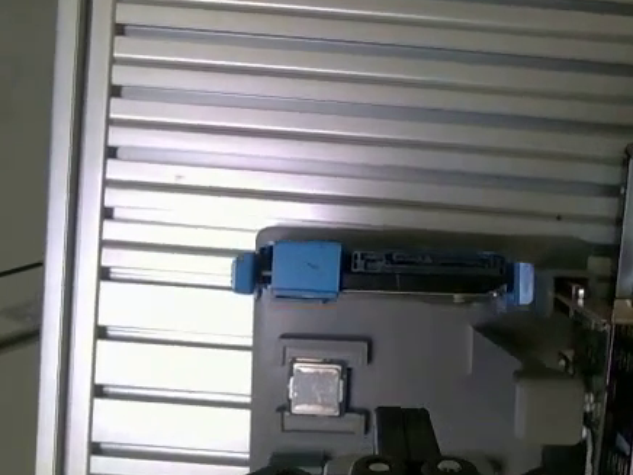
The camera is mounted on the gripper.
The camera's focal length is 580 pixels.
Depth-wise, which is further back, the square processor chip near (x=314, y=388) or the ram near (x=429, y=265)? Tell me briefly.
The square processor chip, I'd say.
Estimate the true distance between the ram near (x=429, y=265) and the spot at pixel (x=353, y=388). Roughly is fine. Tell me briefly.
~17cm
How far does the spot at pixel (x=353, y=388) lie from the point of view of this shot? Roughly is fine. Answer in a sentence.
The camera is 37cm from the spot at pixel (x=353, y=388).
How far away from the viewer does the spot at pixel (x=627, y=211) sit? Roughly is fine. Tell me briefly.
About 36cm from the camera.
